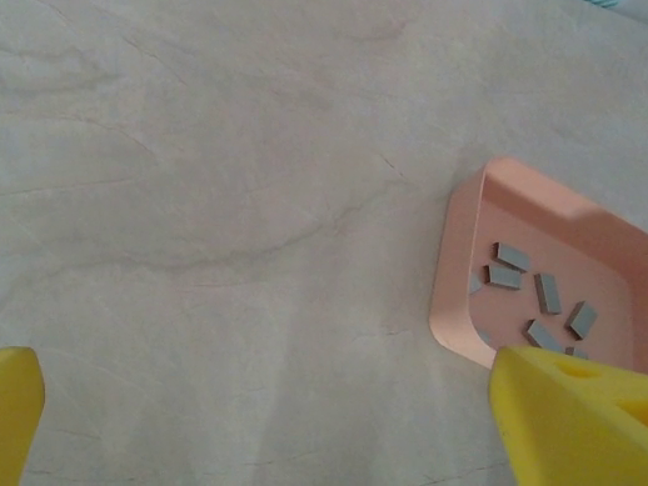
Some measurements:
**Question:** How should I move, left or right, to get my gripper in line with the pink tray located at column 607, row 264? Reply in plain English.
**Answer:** Relative to the end effector, the pink tray falls on the right.

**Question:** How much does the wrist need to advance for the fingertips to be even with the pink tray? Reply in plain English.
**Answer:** Ignoring sideways offset, the pink tray is ahead of the fingertips along the tool axis by 9.4 inches.

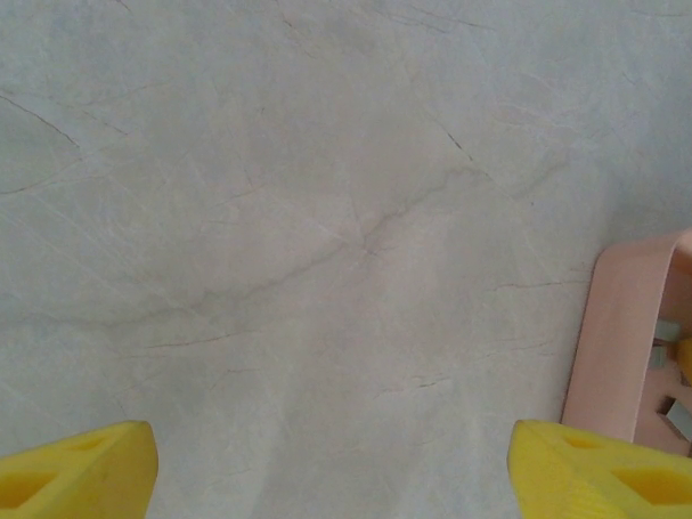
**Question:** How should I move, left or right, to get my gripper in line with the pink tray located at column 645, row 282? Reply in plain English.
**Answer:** Relative to the end effector, the pink tray falls on the right.

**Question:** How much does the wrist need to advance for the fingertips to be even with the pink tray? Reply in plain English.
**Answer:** Ignoring sideways offset, the pink tray is ahead of the fingertips along the tool axis by 4.5 inches.

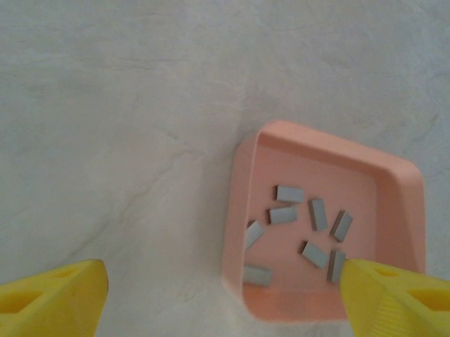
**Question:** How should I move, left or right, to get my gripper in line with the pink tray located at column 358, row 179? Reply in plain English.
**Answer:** Relative to the end effector, the pink tray falls on the right.

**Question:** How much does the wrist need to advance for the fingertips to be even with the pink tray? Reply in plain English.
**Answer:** Ignoring sideways offset, the pink tray is ahead of the fingertips along the tool axis by 6.8 inches.

